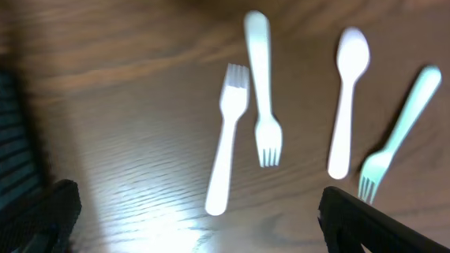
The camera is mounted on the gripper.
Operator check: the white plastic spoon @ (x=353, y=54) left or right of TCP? For the white plastic spoon @ (x=353, y=54), it's right.
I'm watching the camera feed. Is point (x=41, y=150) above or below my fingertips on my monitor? In the frame, point (x=41, y=150) is above the fingertips.
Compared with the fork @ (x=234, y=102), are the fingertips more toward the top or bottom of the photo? The fingertips are closer to the bottom edge than the fork @ (x=234, y=102).
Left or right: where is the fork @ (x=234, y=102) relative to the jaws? Pretty sure it's right.
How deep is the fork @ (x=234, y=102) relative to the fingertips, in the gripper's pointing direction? Still 16.9cm.
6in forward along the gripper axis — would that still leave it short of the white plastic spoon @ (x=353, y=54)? Yes
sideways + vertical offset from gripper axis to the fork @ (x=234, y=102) Move 3.6cm to the right and 3.1cm down.
